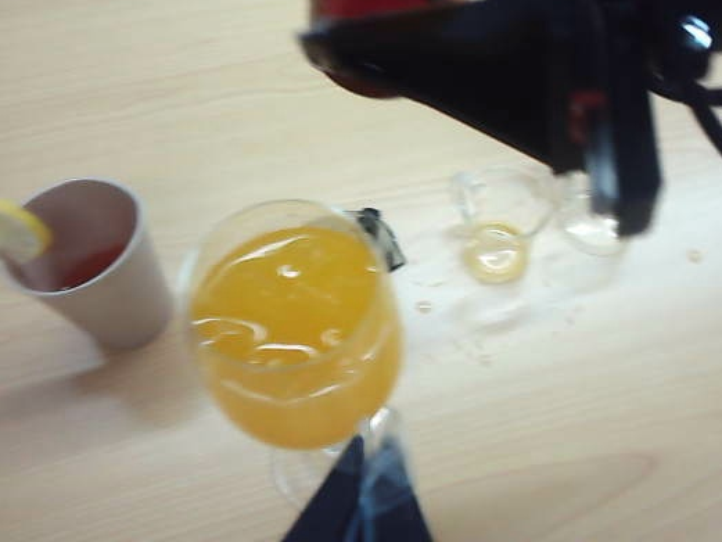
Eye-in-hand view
Would the cup be left of centre in a horizontally flipped copy of this image?
no

Of two statements, 'the cup is left of the centre' and 'the cup is right of the centre', which is true, the first or the second?
the first

